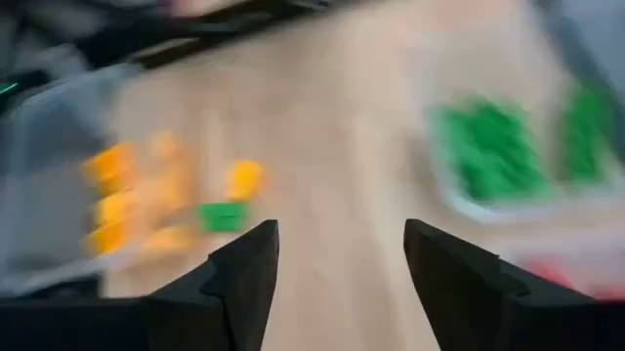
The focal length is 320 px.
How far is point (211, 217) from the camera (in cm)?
45.0
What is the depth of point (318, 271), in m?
0.409
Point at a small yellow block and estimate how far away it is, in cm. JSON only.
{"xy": [246, 174], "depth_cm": 46.6}
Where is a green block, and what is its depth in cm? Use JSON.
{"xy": [225, 214], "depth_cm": 44.9}
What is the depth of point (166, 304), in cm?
4.0
